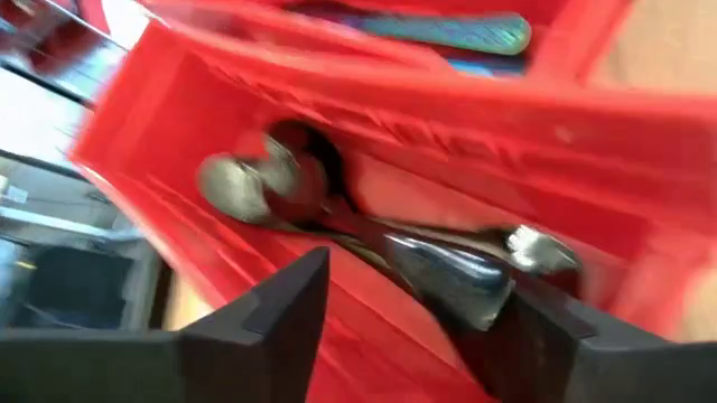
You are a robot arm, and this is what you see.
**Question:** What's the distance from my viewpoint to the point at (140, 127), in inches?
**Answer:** Approximately 9.4 in.

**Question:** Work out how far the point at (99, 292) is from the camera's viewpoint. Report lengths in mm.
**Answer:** Approximately 1889 mm.

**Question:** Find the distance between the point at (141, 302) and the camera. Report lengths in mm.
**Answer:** Approximately 284 mm.

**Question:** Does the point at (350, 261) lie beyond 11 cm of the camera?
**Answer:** Yes.

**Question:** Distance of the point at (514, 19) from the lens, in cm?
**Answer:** Approximately 20.1 cm.

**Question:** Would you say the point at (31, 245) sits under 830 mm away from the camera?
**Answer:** No.

